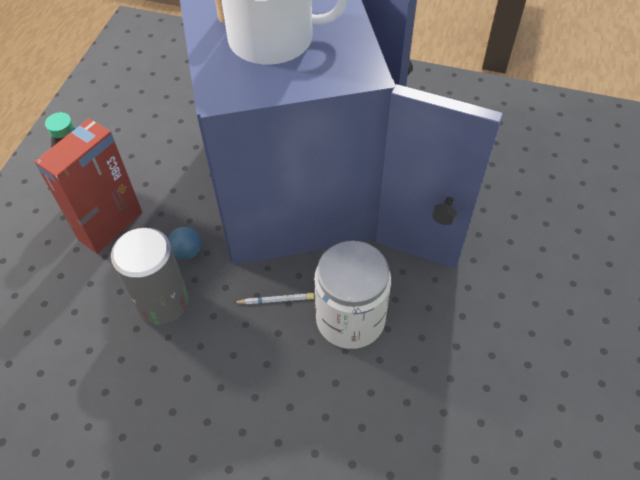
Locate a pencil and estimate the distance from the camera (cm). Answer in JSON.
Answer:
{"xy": [276, 298], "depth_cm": 83.8}

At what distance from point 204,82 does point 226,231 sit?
0.656 ft

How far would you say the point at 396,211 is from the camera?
81.7 cm

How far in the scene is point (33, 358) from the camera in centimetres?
80.5

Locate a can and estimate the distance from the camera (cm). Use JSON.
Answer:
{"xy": [150, 275], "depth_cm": 73.2}

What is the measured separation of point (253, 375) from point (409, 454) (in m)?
0.200

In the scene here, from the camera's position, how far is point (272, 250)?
865mm

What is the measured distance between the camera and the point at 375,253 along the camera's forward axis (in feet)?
2.435

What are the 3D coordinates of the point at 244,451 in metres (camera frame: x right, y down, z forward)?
(-0.083, 0.234, 0.739)

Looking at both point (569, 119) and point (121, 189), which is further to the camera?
point (569, 119)

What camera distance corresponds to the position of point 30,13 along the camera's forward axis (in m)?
2.471

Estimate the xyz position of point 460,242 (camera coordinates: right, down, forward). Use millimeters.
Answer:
(172, 3, 816)

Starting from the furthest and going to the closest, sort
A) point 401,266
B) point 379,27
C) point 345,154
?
1. point 401,266
2. point 379,27
3. point 345,154

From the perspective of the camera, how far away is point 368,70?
68.4 cm

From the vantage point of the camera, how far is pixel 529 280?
33.72 inches

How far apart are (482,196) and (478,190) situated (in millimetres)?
210

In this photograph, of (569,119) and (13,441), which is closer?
(13,441)

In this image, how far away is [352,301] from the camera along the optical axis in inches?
27.98

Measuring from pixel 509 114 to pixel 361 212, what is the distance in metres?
0.339
